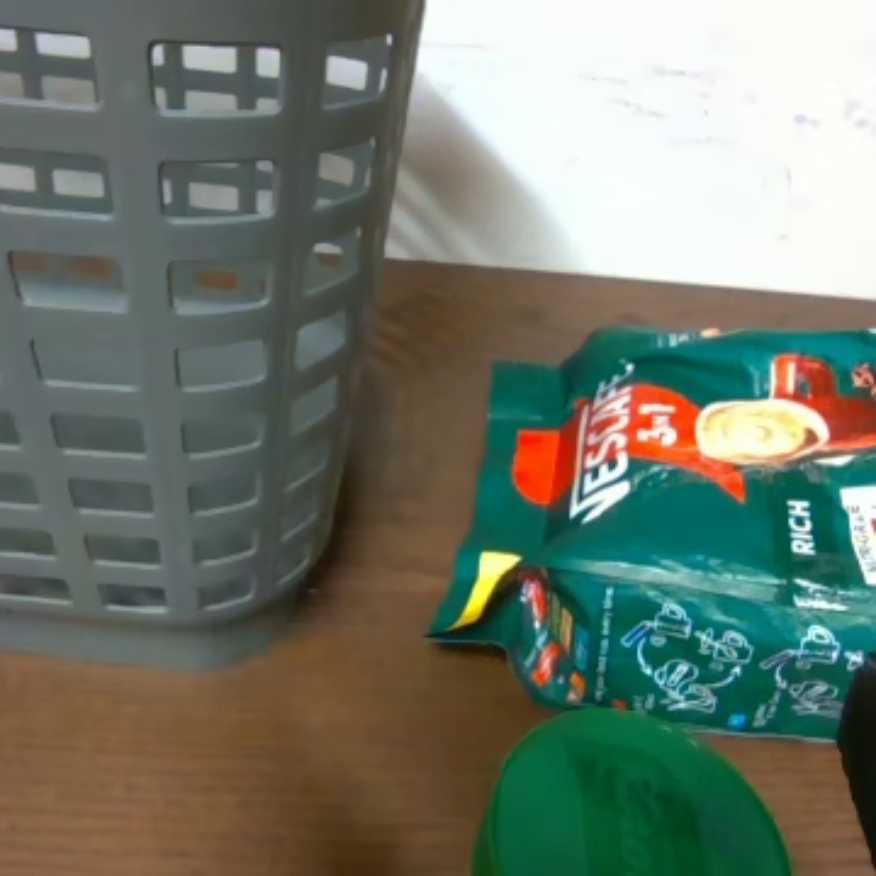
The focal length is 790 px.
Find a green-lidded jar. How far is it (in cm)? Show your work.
Pixel: (621, 801)
Edge pixels: (495, 792), (753, 792)
Size in pixels = 753 − 495 = 258 px
Physical size ≈ 6.0 cm
Depth = focal length × physical size ÷ size in pixels = 790 × 6.0 ÷ 258 = 18.4 cm
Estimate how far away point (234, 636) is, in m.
0.292
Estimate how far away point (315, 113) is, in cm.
16.8
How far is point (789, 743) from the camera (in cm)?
28.7
